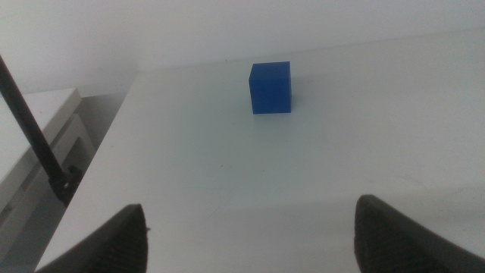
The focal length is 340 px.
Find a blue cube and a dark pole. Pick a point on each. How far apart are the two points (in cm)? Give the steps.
Blue cube: at (270, 86), depth ≈ 40.8 cm
Dark pole: at (30, 130), depth ≈ 41.0 cm
Difference across the image ≈ 29.0 cm
Depth difference = 41.0 − 40.8 = 0.2 cm
Total distance = √(difference across the image² + depth difference²) = √(29.0² + 0.2²) = 29.0 cm
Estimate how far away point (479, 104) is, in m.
0.39
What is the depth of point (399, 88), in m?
0.45
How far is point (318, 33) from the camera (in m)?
0.58
